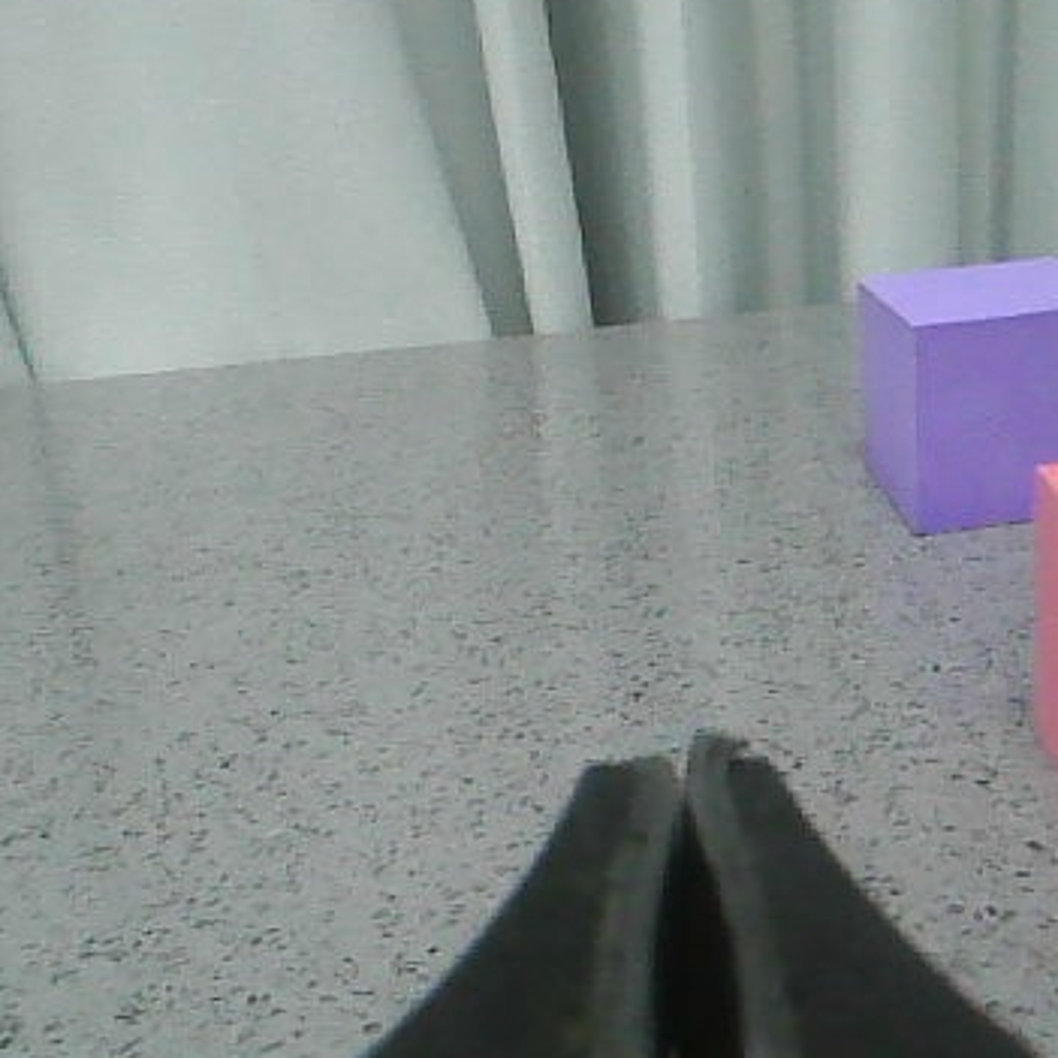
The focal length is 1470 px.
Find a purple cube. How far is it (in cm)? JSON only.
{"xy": [996, 369], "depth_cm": 39.0}
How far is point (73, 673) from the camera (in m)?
0.370
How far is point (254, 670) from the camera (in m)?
0.363
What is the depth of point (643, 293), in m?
0.673
